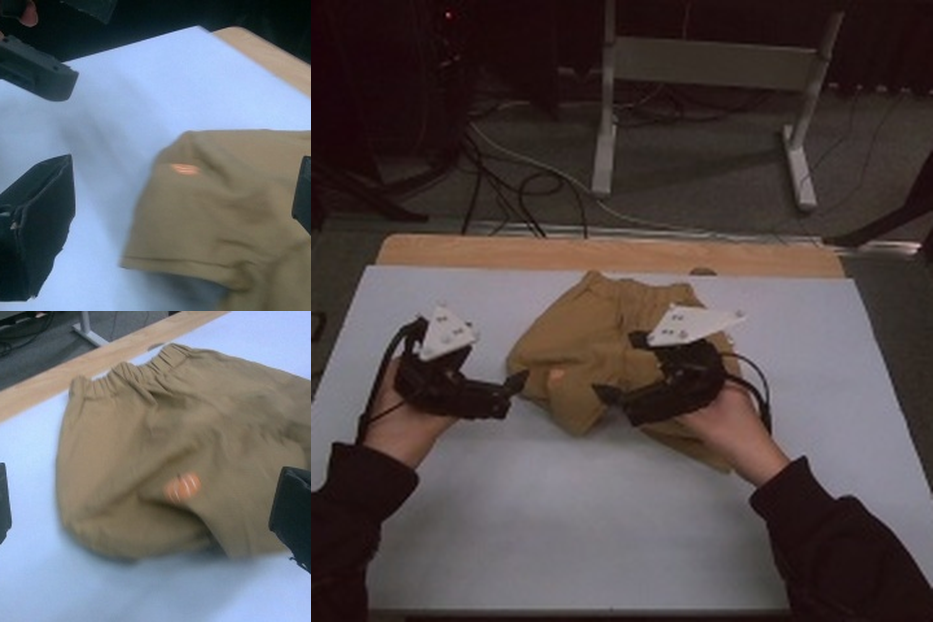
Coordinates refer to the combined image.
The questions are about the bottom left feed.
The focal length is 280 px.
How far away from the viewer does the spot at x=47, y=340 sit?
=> Relative to the camera, the spot at x=47, y=340 sits at a depth of 170.3 centimeters.
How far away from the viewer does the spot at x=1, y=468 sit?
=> Relative to the camera, the spot at x=1, y=468 sits at a depth of 7.9 centimeters.
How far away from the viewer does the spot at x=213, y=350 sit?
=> Relative to the camera, the spot at x=213, y=350 sits at a depth of 41.8 centimeters.
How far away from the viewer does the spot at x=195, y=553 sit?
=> Relative to the camera, the spot at x=195, y=553 sits at a depth of 23.0 centimeters.
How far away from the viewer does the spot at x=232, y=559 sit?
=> Relative to the camera, the spot at x=232, y=559 sits at a depth of 22.9 centimeters.
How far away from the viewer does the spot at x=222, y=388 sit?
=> Relative to the camera, the spot at x=222, y=388 sits at a depth of 37.4 centimeters.
